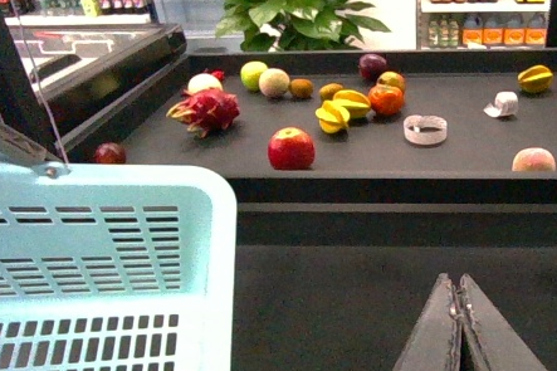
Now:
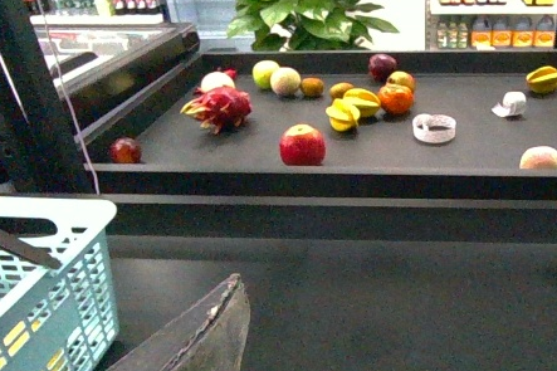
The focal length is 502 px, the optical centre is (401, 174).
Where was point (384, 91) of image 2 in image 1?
[374, 92]
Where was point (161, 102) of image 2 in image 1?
[146, 105]
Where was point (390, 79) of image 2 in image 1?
[380, 80]
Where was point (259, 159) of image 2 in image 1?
[247, 163]
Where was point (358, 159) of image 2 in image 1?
[349, 162]
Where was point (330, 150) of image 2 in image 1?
[319, 153]
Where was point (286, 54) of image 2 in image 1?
[274, 55]
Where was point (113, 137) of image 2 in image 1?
[97, 143]
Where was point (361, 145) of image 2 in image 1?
[351, 148]
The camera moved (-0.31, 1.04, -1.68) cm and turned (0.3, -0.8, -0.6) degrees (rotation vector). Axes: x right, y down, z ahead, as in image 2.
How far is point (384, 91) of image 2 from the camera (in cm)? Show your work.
Match in image 1: (374, 92)
Lens distortion: small
With the camera's turn undone = (374, 92) rotated by (-0.3, 0.8, 0.6) degrees = (382, 95)
Shift in y = 95 − 91 = 4 px, too small to triangulate
Estimated depth ≈ 124.3 cm
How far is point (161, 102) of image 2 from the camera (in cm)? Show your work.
Match in image 1: (146, 105)
Lens distortion: small
With the camera's turn undone = (146, 105) rotated by (-0.3, 0.8, 0.6) degrees = (156, 106)
Shift in x = 156 − 161 = -5 px, too small to triangulate
Estimated depth ≈ 127.4 cm
